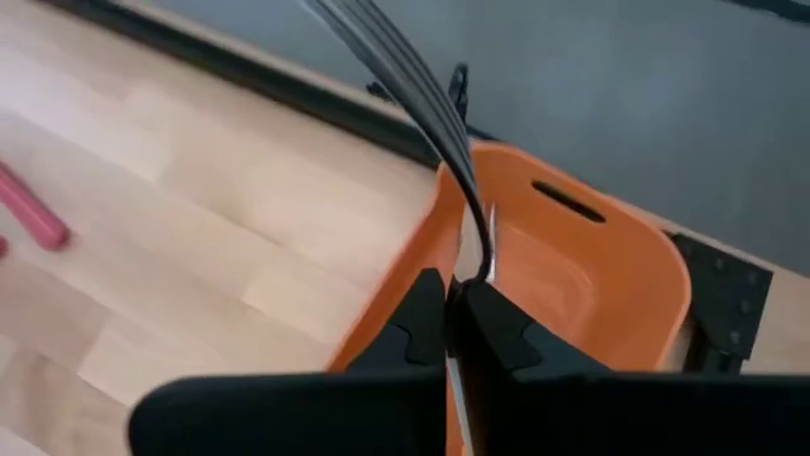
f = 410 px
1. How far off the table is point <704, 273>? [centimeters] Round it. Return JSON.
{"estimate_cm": 2}
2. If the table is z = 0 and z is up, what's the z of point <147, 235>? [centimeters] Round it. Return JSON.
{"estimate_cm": 0}
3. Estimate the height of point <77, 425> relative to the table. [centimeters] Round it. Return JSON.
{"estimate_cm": 0}
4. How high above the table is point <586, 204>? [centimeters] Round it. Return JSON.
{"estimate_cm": 6}
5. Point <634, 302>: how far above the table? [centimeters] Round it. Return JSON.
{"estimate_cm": 5}
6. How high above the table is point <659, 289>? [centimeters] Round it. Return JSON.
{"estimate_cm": 7}
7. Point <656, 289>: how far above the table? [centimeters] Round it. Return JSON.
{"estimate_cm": 7}
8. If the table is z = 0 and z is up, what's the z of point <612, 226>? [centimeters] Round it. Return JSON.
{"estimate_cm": 6}
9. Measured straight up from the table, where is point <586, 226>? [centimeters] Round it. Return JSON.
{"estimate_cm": 5}
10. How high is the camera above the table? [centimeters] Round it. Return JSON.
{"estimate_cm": 29}
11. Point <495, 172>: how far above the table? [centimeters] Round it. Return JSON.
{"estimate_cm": 6}
